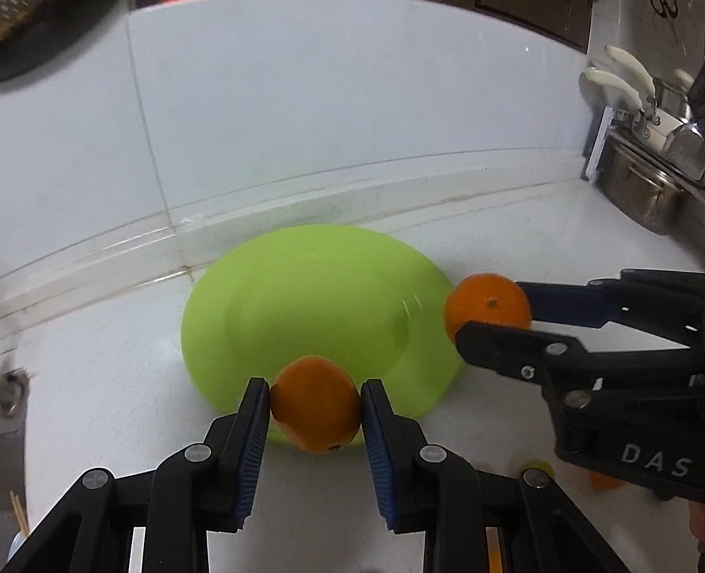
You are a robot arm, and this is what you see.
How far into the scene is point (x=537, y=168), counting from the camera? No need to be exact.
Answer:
Approx. 0.48 m.
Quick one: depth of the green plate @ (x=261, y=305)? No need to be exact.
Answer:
Approx. 0.28 m.
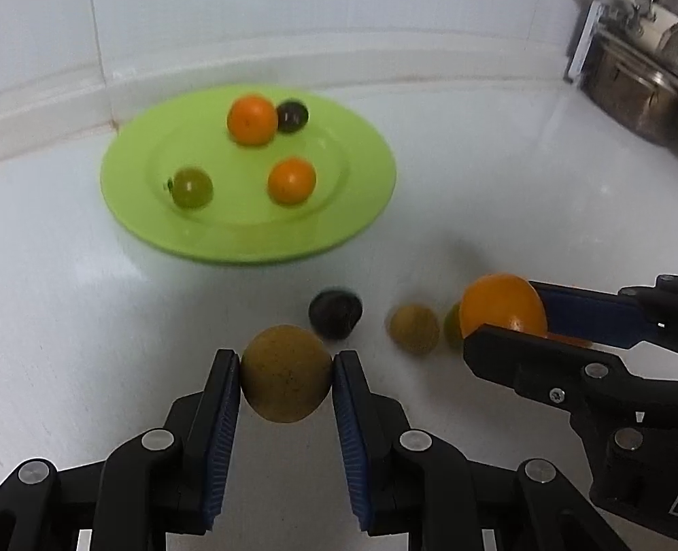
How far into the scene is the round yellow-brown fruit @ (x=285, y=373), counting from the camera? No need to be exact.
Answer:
Approx. 0.11 m.
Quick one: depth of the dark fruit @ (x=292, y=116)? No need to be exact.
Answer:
Approx. 0.32 m.
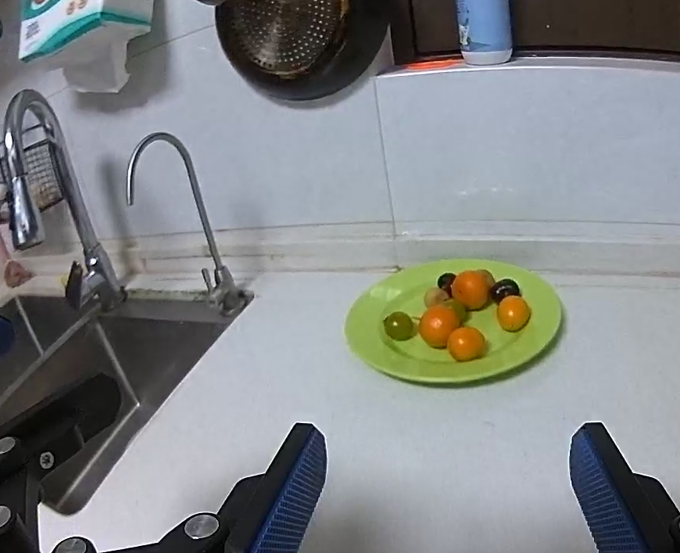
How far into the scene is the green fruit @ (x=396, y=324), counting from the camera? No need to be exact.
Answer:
Approx. 0.47 m.
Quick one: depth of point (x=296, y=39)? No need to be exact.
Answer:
Approx. 0.49 m.
